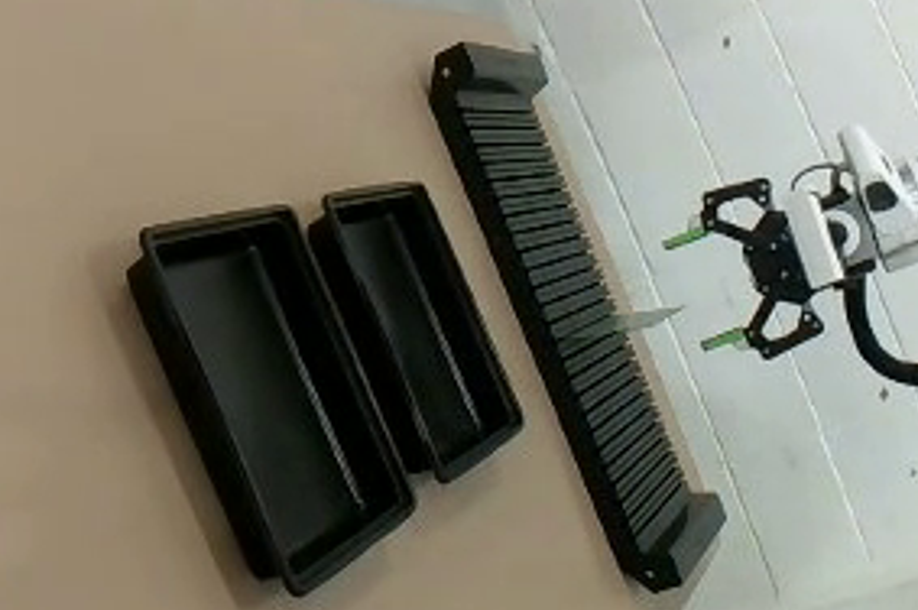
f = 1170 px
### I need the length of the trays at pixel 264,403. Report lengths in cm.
Roughly 19.2 cm

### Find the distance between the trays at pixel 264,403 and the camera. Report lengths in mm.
Roughly 618 mm

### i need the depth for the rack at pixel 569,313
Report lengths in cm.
Roughly 99.1 cm

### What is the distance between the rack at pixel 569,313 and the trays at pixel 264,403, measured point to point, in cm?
Roughly 42.1 cm

